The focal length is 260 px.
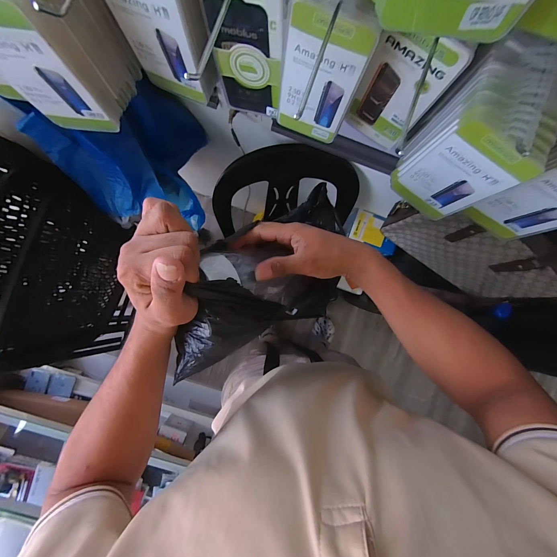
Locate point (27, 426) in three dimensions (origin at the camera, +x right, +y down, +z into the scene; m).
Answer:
(-0.902, 0.534, 0.939)

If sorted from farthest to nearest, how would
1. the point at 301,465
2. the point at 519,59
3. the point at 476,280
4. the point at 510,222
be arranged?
1. the point at 476,280
2. the point at 510,222
3. the point at 519,59
4. the point at 301,465

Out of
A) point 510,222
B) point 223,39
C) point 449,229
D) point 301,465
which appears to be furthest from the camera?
point 449,229

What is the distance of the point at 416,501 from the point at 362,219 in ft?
2.574

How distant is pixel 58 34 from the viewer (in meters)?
0.256

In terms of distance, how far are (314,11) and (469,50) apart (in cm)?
14.7

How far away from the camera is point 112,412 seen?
274 millimetres

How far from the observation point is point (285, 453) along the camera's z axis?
0.222 meters

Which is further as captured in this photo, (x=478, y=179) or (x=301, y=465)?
(x=478, y=179)

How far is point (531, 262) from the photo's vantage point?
51.1 centimetres

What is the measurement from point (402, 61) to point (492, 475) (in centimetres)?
38.9

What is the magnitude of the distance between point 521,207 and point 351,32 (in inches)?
11.84

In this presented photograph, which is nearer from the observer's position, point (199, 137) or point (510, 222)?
point (510, 222)

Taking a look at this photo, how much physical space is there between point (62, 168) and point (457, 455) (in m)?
0.772

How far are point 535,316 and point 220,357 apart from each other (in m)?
1.087

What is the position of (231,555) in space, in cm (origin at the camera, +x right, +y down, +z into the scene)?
(-2.8, 16.7, 15.7)

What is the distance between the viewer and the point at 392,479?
18.3 cm

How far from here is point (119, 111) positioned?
0.365 meters

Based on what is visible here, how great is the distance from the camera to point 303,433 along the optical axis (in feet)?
0.791

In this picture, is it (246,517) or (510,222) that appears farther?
(510,222)

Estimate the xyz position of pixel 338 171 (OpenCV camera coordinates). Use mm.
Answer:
(151, -269, 656)

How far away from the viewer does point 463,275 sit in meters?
0.692

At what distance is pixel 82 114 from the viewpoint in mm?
340
